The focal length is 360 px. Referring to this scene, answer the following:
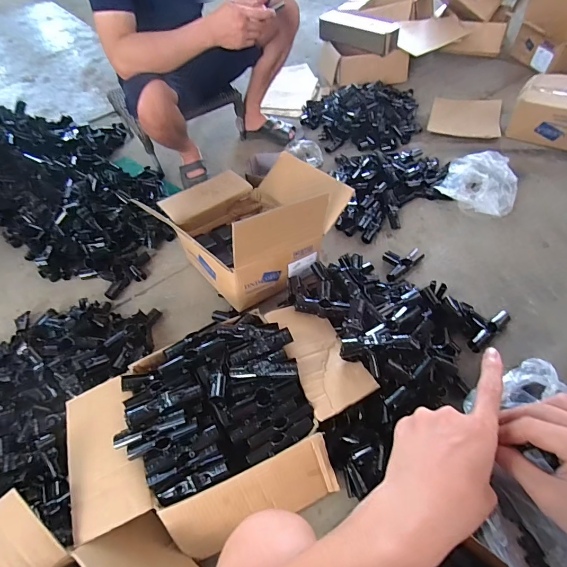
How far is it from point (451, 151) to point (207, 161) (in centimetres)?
101.4

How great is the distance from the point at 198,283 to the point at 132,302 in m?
0.200

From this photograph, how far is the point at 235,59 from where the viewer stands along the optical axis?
1301 mm

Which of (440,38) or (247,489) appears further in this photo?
(440,38)

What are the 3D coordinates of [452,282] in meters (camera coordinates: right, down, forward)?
(0.478, -0.004, 1.005)

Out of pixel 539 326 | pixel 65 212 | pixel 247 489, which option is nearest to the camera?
pixel 247 489

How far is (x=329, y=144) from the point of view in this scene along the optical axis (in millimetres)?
1487

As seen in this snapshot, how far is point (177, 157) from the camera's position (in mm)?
1459

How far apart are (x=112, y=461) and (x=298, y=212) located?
630mm

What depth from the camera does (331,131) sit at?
150.9cm

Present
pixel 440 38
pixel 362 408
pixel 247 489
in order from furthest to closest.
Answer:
pixel 440 38
pixel 362 408
pixel 247 489

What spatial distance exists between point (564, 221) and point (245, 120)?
47.80 inches

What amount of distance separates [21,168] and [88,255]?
0.501 m

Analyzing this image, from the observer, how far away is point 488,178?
1.166 metres

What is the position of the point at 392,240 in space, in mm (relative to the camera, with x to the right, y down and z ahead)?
(345, -136, 1121)

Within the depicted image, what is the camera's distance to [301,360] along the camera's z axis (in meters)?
0.744

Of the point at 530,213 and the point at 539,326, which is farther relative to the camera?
the point at 530,213

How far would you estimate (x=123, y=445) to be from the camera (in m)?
0.619

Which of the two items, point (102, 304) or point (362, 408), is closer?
point (362, 408)

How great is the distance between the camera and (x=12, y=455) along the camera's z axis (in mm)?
723

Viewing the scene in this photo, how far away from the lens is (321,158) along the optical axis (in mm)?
1423

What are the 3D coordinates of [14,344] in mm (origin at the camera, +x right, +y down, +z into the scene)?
(-705, 160, 931)

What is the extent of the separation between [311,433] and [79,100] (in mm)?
2165
